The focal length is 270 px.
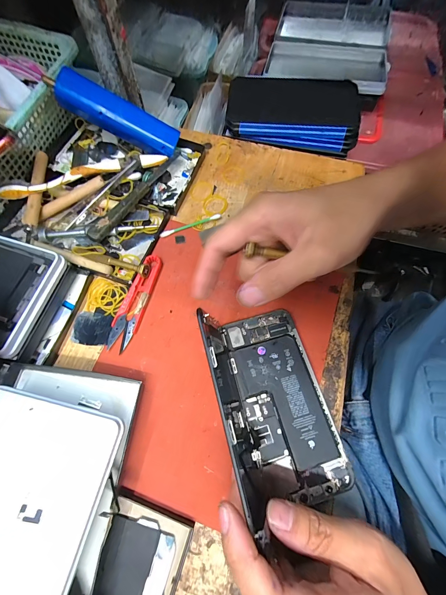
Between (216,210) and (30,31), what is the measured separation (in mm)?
302

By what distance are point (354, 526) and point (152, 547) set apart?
14.9 cm

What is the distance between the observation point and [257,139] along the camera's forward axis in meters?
0.363

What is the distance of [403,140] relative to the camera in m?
0.400

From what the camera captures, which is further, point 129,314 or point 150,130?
point 150,130

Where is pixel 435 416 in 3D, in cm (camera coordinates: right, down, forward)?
(20.5, 11.5, 25.7)

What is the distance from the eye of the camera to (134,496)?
0.687ft

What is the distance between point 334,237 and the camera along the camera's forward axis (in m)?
0.170

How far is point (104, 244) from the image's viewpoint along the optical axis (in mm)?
296

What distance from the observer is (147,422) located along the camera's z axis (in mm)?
236

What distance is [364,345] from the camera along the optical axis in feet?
1.308

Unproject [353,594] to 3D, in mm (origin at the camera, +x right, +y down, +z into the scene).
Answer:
(68, 155, 139)

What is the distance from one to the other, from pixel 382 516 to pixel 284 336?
0.842ft

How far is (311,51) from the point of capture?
0.433 metres

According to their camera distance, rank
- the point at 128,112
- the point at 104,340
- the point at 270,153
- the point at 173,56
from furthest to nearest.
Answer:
the point at 173,56, the point at 270,153, the point at 128,112, the point at 104,340

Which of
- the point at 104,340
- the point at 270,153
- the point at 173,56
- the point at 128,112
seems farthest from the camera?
the point at 173,56

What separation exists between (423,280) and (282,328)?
0.729 metres

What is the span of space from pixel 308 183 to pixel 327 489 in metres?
0.322

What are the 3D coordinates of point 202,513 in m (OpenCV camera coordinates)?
(-0.016, 0.170, 0.210)

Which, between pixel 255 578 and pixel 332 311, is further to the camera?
pixel 332 311

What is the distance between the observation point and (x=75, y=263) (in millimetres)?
277

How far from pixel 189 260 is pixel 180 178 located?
0.116 meters
